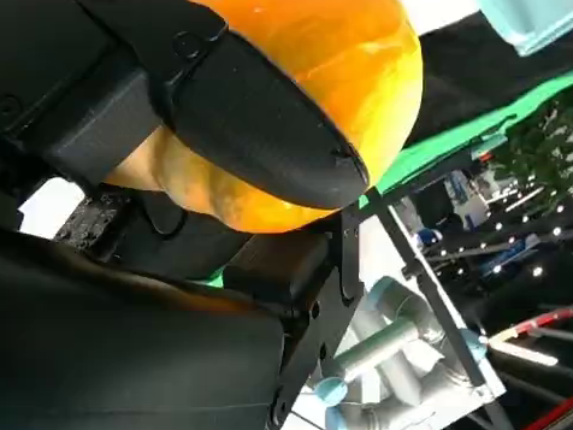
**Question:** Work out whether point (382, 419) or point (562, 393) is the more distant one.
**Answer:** point (562, 393)

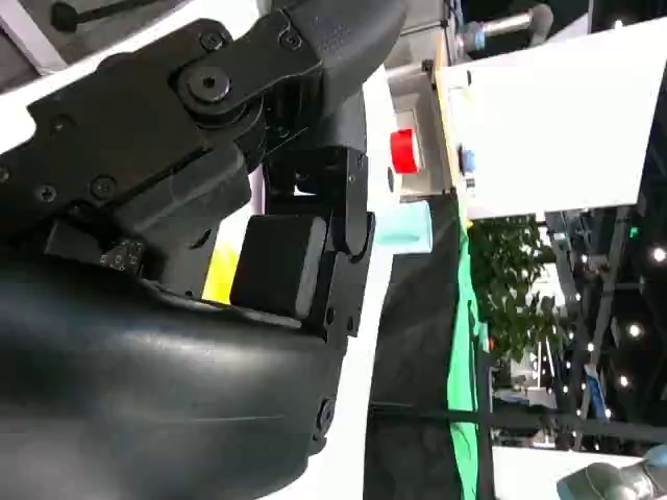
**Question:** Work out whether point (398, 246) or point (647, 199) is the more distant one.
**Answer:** point (647, 199)

